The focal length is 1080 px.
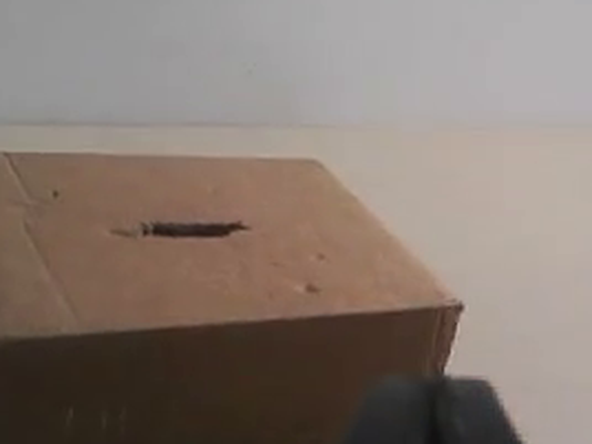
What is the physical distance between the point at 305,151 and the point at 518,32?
0.805ft

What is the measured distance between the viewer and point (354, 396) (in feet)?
1.38

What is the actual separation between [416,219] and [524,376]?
184 mm

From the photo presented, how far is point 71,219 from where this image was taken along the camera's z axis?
41.4 centimetres

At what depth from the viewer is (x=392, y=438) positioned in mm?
100

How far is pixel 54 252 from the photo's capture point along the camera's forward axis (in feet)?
1.28

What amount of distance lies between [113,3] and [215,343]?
411 millimetres

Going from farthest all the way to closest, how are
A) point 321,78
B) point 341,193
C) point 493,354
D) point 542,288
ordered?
point 321,78 > point 542,288 > point 493,354 > point 341,193

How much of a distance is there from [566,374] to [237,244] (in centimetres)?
26.2

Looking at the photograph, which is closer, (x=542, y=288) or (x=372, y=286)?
(x=372, y=286)

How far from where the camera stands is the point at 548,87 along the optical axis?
3.233ft

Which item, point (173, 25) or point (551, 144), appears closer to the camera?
point (173, 25)

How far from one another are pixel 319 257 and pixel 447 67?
51.2 cm

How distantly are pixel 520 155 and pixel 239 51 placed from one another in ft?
0.90

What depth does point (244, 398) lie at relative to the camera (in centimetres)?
39.4

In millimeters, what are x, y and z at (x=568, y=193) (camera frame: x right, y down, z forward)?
(222, -23, 868)

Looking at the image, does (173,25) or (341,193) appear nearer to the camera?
(341,193)

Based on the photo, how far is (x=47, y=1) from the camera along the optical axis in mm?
708

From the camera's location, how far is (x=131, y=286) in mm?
380

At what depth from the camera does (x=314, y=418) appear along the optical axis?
416mm

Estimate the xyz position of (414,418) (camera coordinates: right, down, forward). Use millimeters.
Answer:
(11, 19, 104)

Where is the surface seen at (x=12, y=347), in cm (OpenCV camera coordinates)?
(-8.3, 3.7, 33.9)

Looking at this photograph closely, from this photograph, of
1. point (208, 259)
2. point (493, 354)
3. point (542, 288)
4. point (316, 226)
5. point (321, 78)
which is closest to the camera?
point (208, 259)
